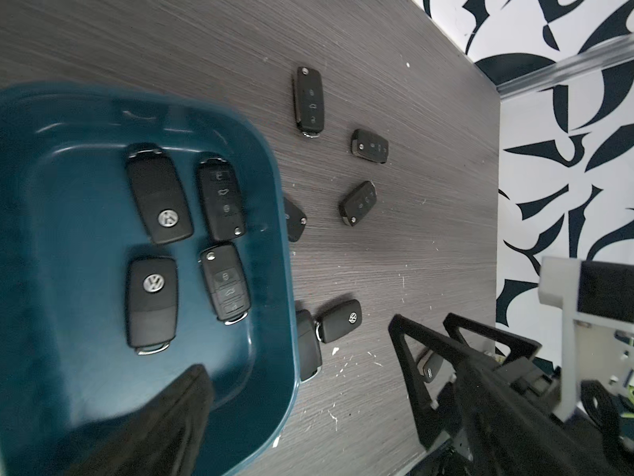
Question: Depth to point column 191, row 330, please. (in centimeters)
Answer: about 23.6cm

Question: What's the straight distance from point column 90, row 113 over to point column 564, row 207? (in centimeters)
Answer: about 83.6cm

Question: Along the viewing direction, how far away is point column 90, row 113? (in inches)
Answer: about 6.5in

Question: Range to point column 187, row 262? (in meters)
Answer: about 0.233m

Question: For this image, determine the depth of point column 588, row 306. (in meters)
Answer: about 0.148m

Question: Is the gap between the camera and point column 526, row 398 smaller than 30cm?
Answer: yes

